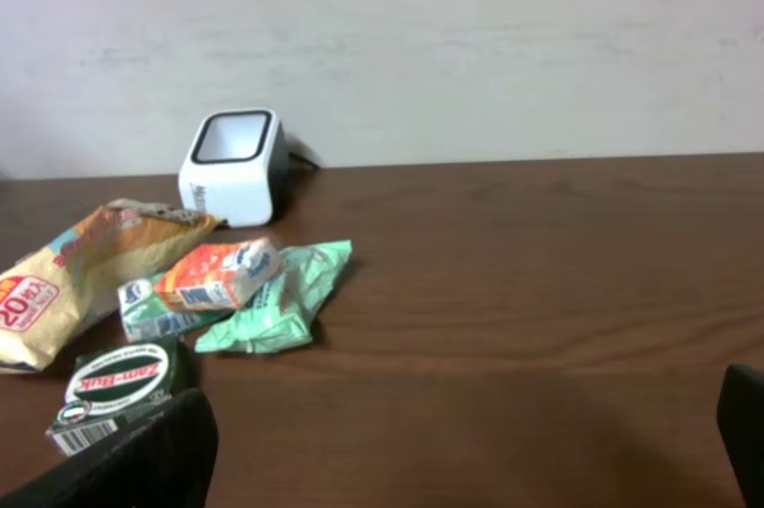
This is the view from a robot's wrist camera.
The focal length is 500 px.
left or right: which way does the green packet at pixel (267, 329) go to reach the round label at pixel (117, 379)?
left
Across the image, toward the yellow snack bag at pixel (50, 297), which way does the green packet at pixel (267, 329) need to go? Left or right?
left
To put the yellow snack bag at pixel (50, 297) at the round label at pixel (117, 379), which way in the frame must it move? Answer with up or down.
down
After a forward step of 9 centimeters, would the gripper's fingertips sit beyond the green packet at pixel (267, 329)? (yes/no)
no
